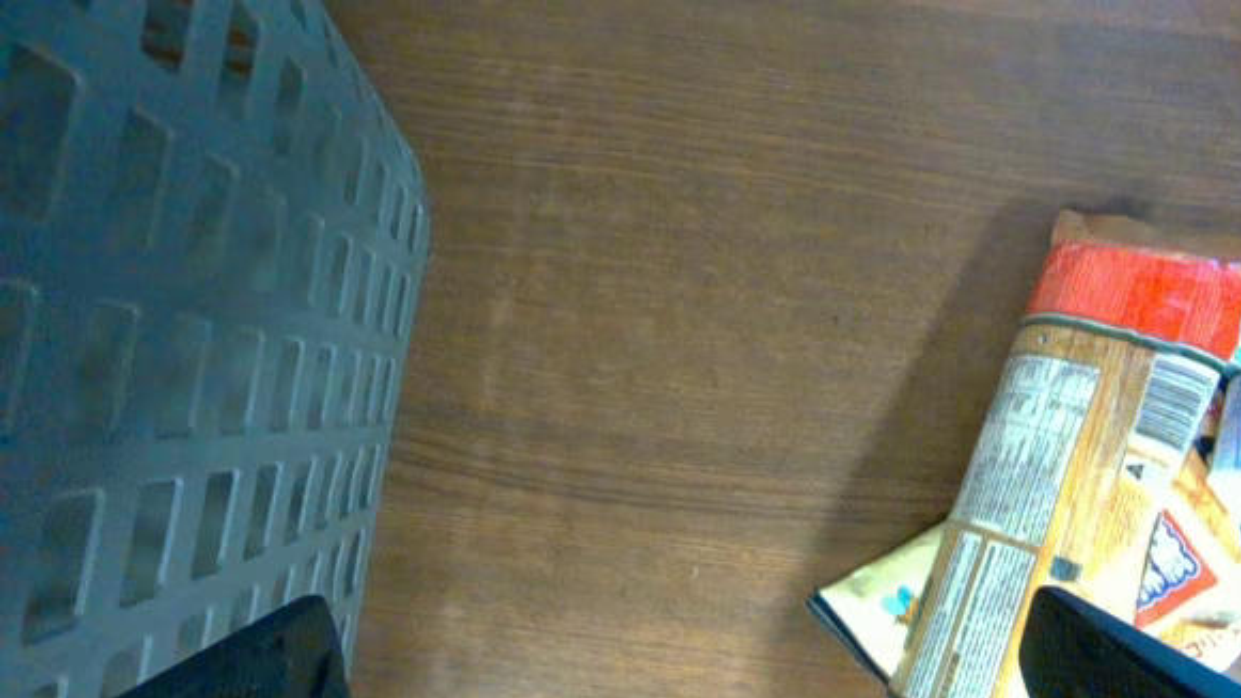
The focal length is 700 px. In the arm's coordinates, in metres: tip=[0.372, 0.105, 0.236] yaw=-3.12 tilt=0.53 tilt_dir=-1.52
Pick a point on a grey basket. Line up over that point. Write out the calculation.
Grey basket: pixel (216, 199)
Where the gripper would land: (690, 491)
Offset right in the image ≈ -0.112 m
Offset up in the image ≈ 0.081 m
Image right, in the arm's axes = (cos(yaw), sin(yaw)) = (cos(-3.12), sin(-3.12)) = (-1.000, -0.022)
Image up, in the arm's axes = (-sin(yaw), cos(yaw)) = (0.022, -1.000)
Move = offset right × image right + offset up × image up = -0.112 × (-1.000, -0.022) + 0.081 × (0.022, -1.000) = (0.114, -0.079) m
New position = tip + move = (0.372, 0.105) + (0.114, -0.079) = (0.486, 0.026) m
Length of the move = √(0.114² + (-0.079)²) = 0.139 m
Lined up before moving (within 0.02 m)? 0.139 ≥ 0.02, so no
